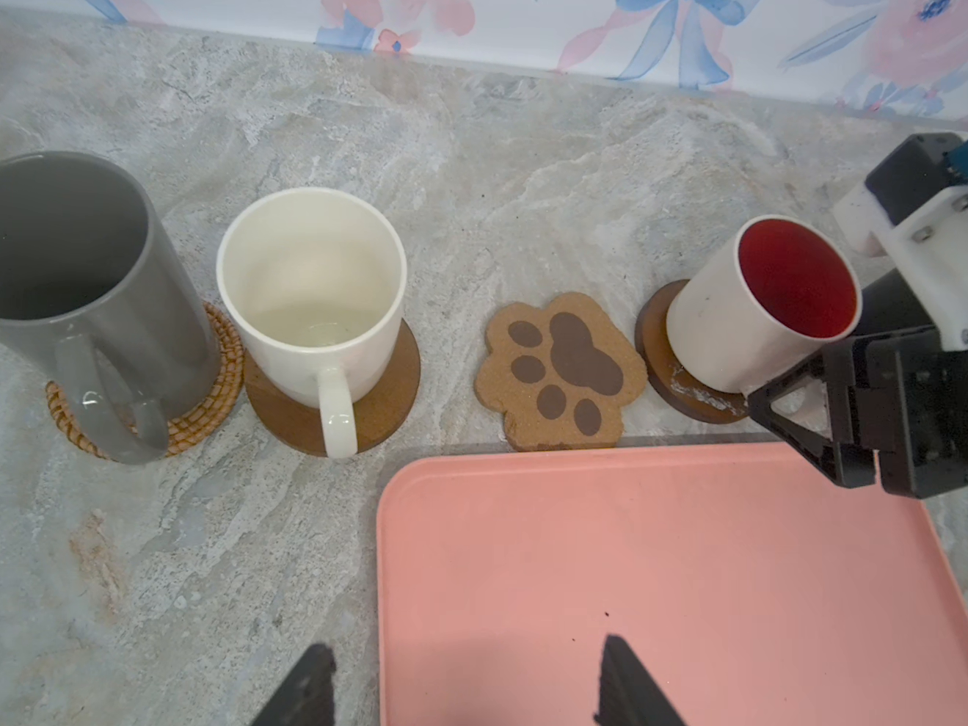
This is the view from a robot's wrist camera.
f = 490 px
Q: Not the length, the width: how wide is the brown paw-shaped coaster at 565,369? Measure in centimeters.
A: roughly 11.9 centimeters
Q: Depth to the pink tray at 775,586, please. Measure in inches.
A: roughly 12.1 inches
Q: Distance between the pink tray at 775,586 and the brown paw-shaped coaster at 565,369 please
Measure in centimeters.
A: roughly 18.1 centimeters
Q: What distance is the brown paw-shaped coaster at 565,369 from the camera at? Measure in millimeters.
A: roughly 338 millimeters
